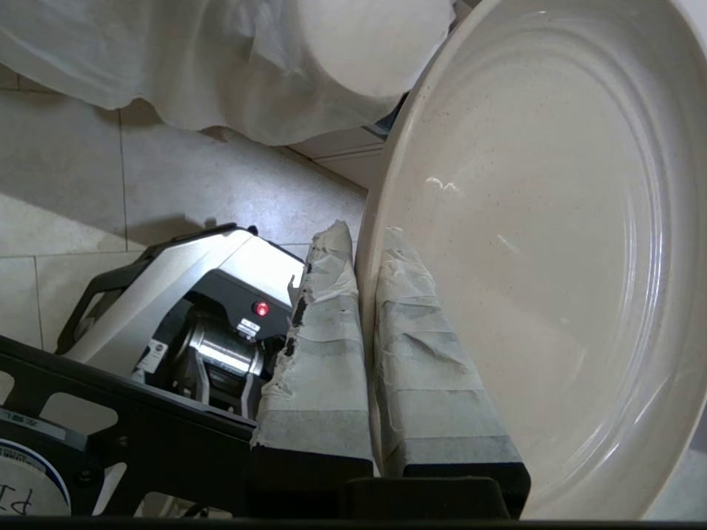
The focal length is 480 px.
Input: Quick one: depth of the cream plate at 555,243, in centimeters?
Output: 19 centimeters.
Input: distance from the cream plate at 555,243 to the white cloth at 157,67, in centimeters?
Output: 72 centimeters.
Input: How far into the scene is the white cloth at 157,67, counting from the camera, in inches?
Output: 29 inches.
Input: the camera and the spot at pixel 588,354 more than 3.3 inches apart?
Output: Yes.
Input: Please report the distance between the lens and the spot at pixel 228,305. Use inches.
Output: 35 inches.
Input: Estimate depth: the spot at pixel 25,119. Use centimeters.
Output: 91 centimeters.
